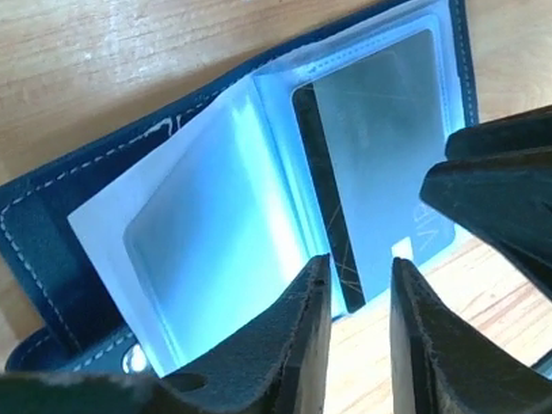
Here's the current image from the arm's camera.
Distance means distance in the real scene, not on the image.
direct distance the spot at pixel <350, 173>–the spot at pixel <54, 245>: 8.4 centimetres
dist the spot at pixel <293, 413> to the spot at pixel <10, 95>: 10.5 centimetres
dist the spot at pixel <202, 346> to the spot at pixel <498, 329>: 18.5 centimetres
the spot at pixel <498, 329> depth value: 29.0 centimetres
farther object (the spot at pixel <350, 173> | the spot at pixel <54, 245>): The spot at pixel <350, 173>
camera range to the spot at pixel <293, 413>: 7.0 centimetres
